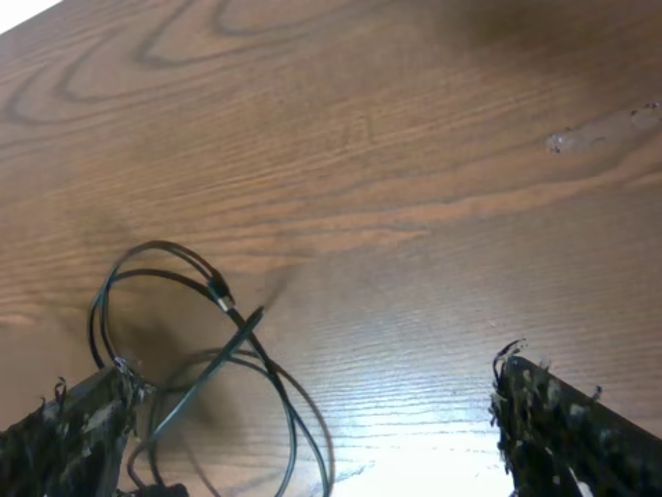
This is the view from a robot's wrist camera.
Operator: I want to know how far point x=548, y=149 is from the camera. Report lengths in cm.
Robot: 34.5
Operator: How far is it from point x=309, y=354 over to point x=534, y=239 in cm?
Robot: 20.6
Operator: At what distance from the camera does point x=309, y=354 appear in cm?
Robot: 39.8
